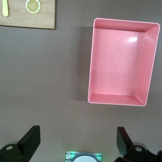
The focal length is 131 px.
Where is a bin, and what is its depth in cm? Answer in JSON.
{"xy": [149, 60], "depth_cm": 50.0}
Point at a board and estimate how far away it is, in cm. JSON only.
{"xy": [16, 20], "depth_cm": 53.3}
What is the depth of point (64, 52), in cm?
57.1
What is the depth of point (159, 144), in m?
0.665
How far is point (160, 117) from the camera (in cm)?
63.3
